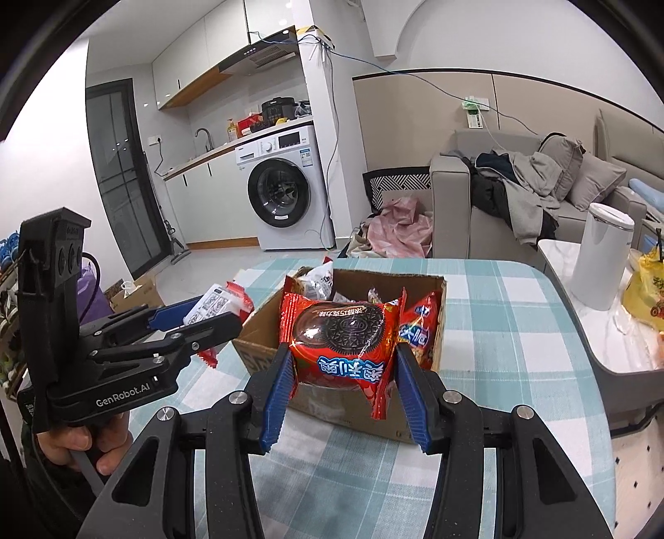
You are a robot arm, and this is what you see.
How far from the camera would you say the point at [487, 292] is, in m?
0.42 metres
Could you figure out which of the point at [527, 106] and the point at [194, 250] is farther away?
The point at [194, 250]
What is the distance between the camera and the point at [358, 135], in m?
1.77 metres
Find out if the point at [539, 168] is farther than 0.5 metres from the camera
Write 1 for yes and 0 for no.
1
Tell me the distance from the camera to the point at [252, 172]. Give it in m.
1.68 metres
Along the viewing direction, how far away is the point at [325, 145], in m?
1.51 metres
